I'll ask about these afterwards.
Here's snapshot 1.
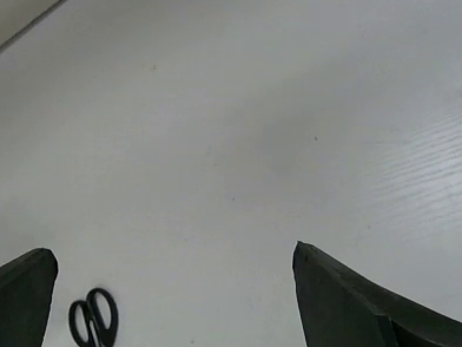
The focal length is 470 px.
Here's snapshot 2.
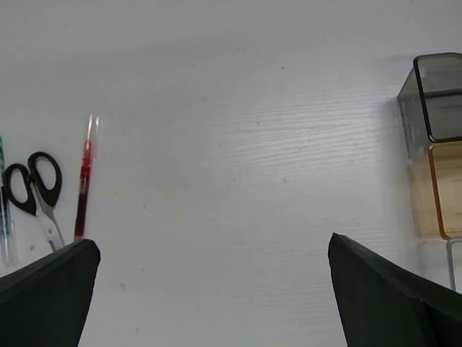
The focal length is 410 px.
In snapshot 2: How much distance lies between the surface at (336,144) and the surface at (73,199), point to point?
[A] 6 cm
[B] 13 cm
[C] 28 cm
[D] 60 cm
[C]
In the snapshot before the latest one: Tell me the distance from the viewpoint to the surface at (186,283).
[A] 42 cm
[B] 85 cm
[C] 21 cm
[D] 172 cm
[A]
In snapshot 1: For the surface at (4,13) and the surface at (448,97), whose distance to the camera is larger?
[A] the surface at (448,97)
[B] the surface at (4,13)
[B]
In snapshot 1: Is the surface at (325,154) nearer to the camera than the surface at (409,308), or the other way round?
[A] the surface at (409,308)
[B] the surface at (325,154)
[A]
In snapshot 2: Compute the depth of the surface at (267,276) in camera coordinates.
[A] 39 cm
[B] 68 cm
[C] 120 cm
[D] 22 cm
[A]
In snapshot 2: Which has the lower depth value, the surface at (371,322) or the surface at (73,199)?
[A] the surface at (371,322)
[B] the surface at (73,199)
[A]
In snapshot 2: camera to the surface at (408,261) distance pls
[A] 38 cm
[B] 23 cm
[A]
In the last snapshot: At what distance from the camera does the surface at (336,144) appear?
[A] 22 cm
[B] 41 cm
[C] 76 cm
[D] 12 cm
[B]
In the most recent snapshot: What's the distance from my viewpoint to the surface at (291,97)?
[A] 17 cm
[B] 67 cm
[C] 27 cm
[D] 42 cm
[D]
